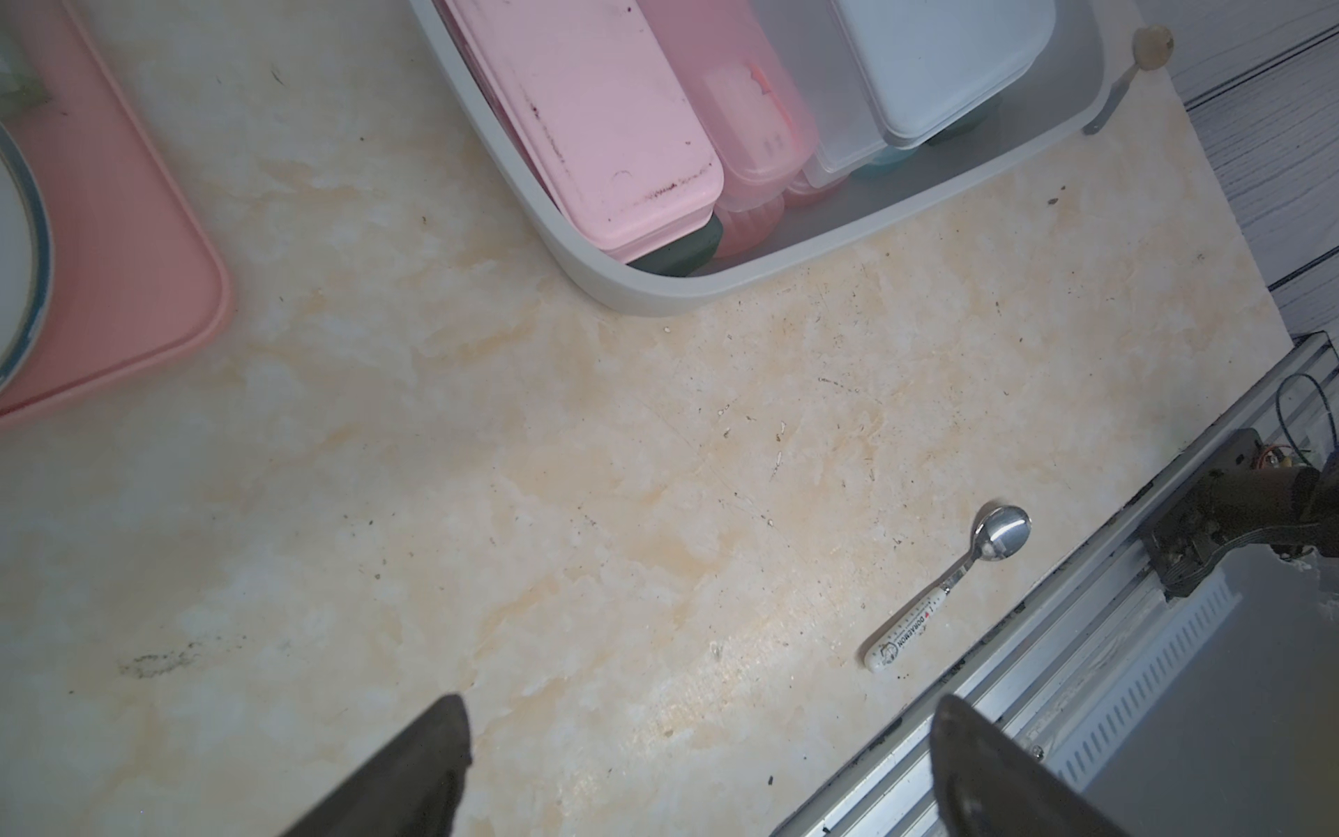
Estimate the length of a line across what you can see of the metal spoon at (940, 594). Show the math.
Real size ≈ 17.4 cm
Endpoints: (867, 667), (1024, 511)
Apparent size = √((1024 − 867)² + (667 − 511)²) = 221 px
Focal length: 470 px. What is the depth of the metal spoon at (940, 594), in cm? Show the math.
Distance = focal length × real size ÷ apparent size = 470 × 17.4 ÷ 221 = 37.0 cm
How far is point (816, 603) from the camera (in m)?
0.323
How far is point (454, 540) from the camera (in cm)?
26.5
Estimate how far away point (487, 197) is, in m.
0.294
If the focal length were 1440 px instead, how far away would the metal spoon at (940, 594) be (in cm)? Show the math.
Distance = focal length × real size ÷ apparent size = 1440 × 17.4 ÷ 221 = 113.4 cm
